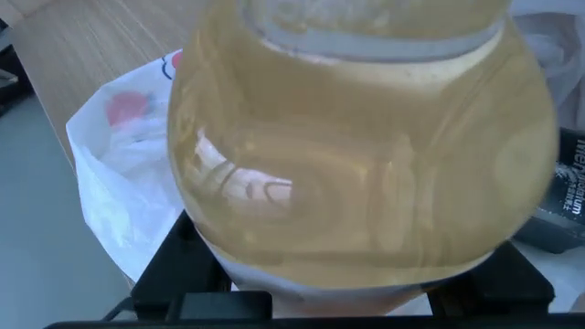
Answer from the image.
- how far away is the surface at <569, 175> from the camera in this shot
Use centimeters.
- Approximately 14.6 centimetres
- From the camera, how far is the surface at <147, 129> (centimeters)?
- Approximately 16.3 centimetres
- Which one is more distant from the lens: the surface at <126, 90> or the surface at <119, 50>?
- The surface at <119, 50>
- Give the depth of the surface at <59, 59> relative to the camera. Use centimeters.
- Approximately 32.1 centimetres
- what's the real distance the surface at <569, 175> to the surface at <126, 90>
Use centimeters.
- Approximately 23.3 centimetres
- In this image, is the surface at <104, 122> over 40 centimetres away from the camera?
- Nope
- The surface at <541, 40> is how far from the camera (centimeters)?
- Approximately 20.1 centimetres
